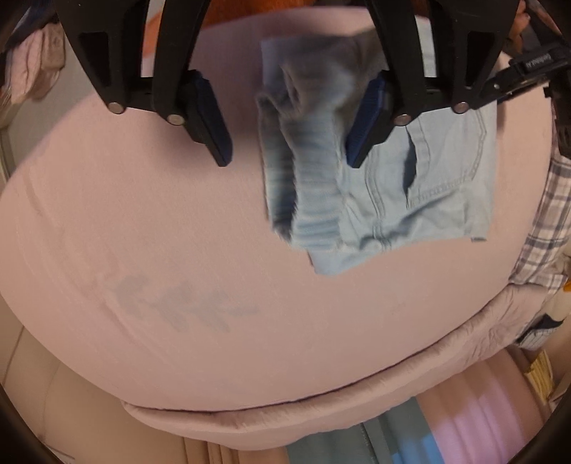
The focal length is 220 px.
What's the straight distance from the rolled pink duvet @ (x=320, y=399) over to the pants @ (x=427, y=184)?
57.5 cm.
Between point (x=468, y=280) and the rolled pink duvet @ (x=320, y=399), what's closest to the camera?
Point (x=468, y=280).
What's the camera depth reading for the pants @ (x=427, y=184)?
15.9 cm.
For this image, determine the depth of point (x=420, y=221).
16.4 cm.
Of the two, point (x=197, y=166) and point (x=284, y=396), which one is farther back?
Point (x=284, y=396).
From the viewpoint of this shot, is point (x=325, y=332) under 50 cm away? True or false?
True.
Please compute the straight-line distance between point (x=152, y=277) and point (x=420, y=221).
24.0 cm.
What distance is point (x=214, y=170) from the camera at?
13.7 cm.
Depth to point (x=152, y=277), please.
16.9 cm.
